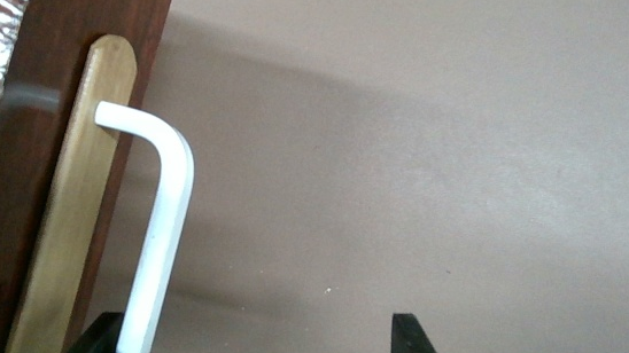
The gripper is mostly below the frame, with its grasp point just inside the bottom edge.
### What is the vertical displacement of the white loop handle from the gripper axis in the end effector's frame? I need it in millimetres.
up: 68 millimeters

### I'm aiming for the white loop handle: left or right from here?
left

